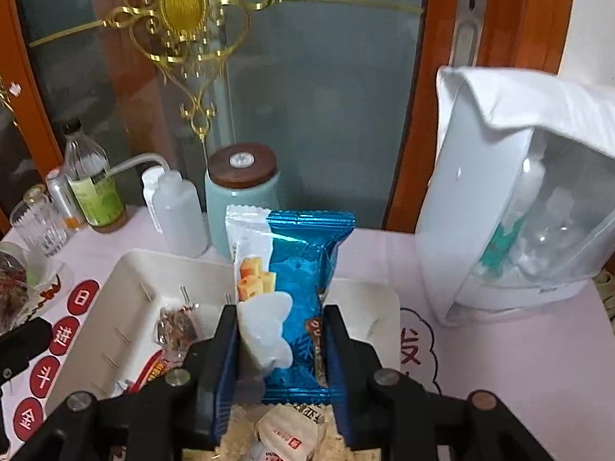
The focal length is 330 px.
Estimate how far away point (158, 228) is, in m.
0.492
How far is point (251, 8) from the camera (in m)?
0.333
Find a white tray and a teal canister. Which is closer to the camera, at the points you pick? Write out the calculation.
White tray: pixel (115, 345), depth ≈ 33.8 cm
Teal canister: pixel (241, 171), depth ≈ 38.6 cm
Compare the depths: 33.8 < 38.6
Answer: white tray
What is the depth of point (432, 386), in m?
0.318
